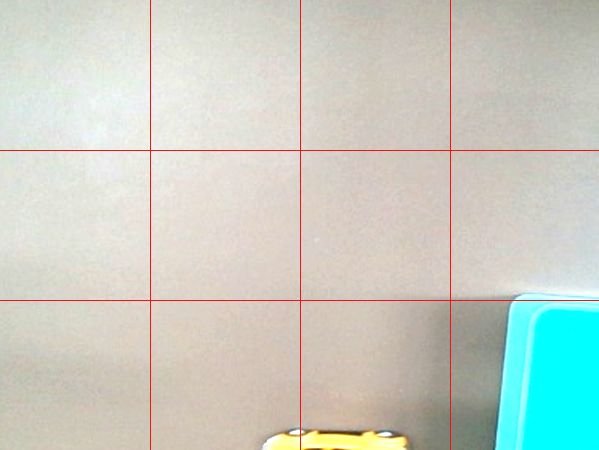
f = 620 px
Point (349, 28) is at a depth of 465 millimetres.
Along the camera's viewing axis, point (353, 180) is 467 millimetres out.
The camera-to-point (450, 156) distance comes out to 458 millimetres.
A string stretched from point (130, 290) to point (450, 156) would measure 265 millimetres.
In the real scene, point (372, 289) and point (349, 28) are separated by 192 millimetres, point to point.
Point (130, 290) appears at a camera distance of 490 millimetres.
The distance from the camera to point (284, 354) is 477 millimetres.
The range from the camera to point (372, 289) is 467 millimetres.
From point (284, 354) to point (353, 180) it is 144 millimetres.
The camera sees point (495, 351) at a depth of 457 millimetres.
